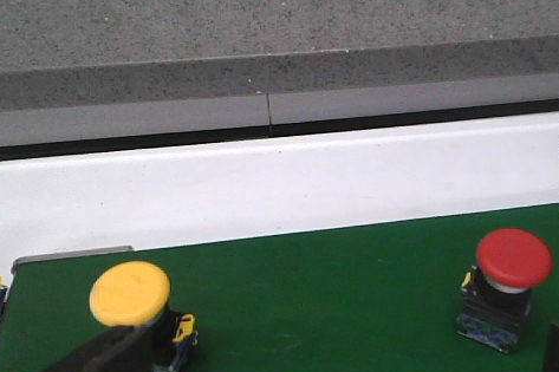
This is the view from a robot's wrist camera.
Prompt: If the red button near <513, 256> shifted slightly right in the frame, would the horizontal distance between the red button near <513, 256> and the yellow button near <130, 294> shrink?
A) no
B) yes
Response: A)

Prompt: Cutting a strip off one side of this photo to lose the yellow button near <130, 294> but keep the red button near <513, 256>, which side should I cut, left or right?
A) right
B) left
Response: B)

